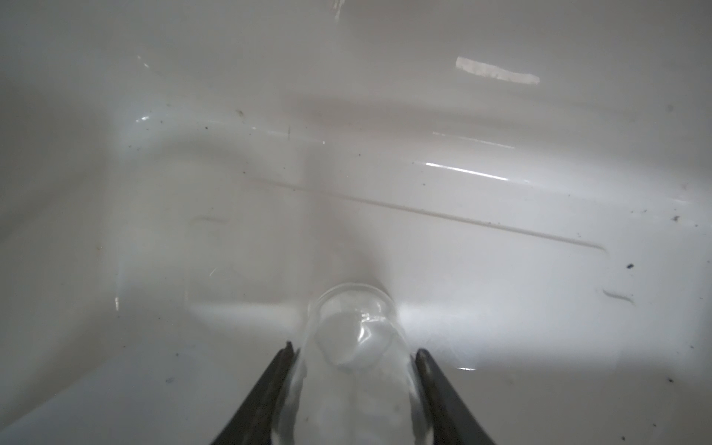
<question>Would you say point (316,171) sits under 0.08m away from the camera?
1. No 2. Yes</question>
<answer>1. No</answer>
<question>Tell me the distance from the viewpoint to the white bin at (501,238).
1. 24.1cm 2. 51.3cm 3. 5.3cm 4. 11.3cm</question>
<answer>4. 11.3cm</answer>
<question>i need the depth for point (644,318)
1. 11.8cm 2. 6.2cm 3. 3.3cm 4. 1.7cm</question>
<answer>1. 11.8cm</answer>
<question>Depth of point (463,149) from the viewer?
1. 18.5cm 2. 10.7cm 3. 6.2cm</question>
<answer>2. 10.7cm</answer>
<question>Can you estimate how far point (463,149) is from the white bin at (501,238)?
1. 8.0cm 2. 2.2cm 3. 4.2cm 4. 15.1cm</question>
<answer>3. 4.2cm</answer>
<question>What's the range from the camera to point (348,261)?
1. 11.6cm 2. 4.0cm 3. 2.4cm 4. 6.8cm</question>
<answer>1. 11.6cm</answer>
